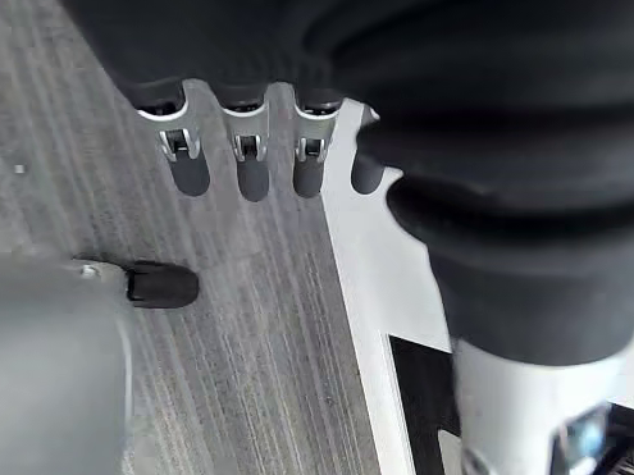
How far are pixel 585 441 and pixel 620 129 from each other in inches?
2.14

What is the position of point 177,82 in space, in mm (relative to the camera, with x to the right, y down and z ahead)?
(-28, -31, 76)

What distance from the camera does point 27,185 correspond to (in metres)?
0.52

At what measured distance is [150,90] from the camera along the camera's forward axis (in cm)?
8.2

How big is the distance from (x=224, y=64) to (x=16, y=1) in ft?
2.04

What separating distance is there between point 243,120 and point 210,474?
2.428 feet

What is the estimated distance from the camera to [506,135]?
4.1 centimetres

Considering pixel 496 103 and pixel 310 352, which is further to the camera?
pixel 310 352

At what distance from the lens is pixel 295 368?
30.30 inches

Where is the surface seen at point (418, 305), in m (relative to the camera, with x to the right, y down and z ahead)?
(0.185, 0.123, 0.706)

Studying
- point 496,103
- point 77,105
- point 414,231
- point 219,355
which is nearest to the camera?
point 496,103

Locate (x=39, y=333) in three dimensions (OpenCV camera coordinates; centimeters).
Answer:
(-11.6, 4.0, 16.6)

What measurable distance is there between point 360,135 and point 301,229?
26.84 inches

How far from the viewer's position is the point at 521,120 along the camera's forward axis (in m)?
0.04

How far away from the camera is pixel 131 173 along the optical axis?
0.58 metres

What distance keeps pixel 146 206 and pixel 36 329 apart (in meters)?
0.46

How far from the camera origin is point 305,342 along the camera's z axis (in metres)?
0.78

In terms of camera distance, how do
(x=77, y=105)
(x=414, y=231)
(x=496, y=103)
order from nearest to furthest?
(x=496, y=103), (x=414, y=231), (x=77, y=105)

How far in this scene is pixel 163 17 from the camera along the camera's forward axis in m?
0.06

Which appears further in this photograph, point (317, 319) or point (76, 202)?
point (317, 319)

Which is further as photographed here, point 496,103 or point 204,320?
point 204,320

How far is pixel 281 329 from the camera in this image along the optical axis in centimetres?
74.4

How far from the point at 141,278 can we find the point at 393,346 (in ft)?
1.59
